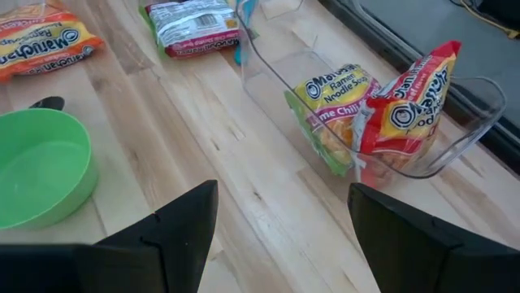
Looking down the gripper's axis, the fingertips are behind the packet at (x=396, y=121) by 12 centimeters.
The TCP must translate sideways to align with the packet at (x=396, y=121), by 11 centimeters right.
